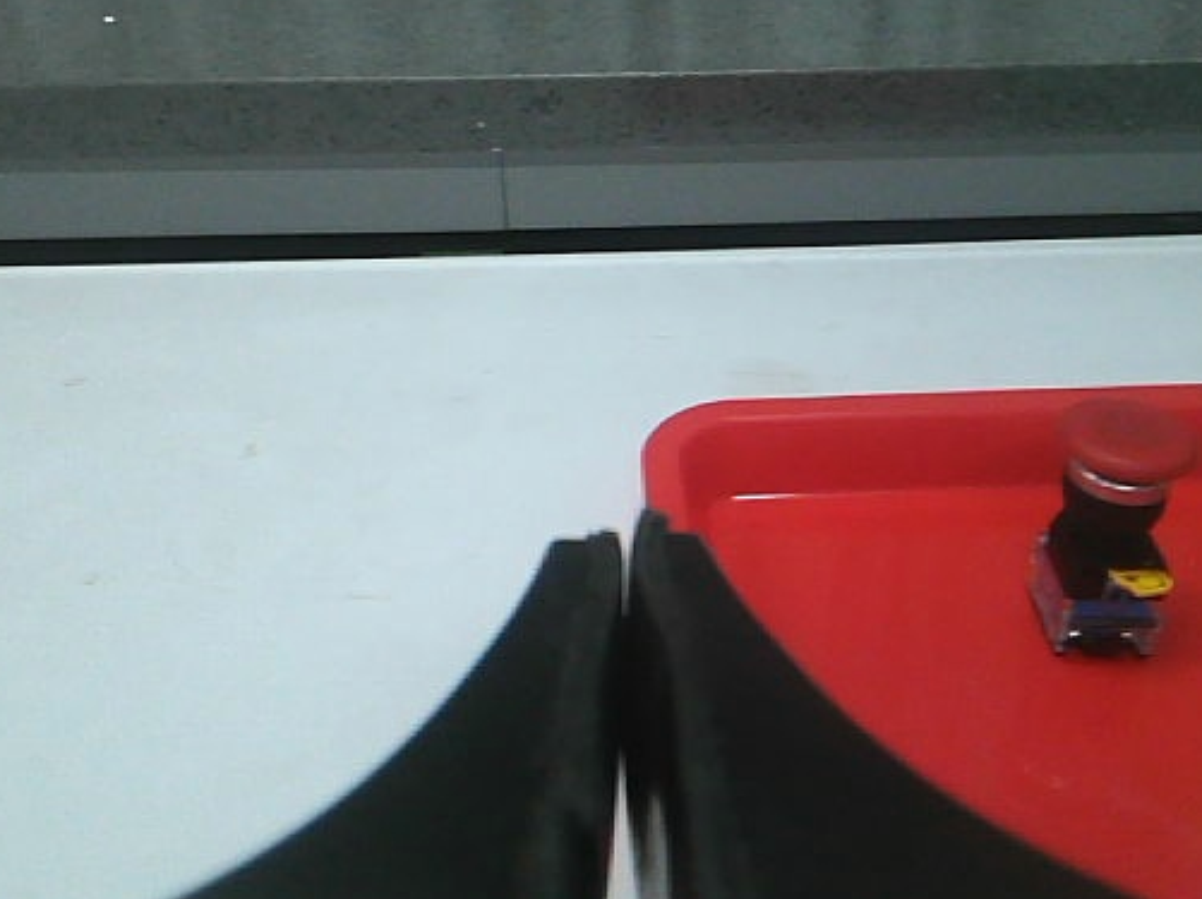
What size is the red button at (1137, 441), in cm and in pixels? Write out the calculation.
Physical size ≈ 3.6 cm
Edges: (1066, 441), (1196, 441)
Size in the image = 1196 - 1066 = 130 px
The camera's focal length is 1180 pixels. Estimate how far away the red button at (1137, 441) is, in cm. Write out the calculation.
Distance from the camera = focal length * physical size / size in the image = 1180 * 3.6 / 130 = 32.7 cm
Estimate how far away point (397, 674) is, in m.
0.371
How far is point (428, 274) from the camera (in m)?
0.598
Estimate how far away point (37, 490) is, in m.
0.452
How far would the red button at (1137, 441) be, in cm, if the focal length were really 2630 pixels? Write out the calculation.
Distance from the camera = focal length * physical size / size in the image = 2630 * 3.6 / 130 = 72.8 cm
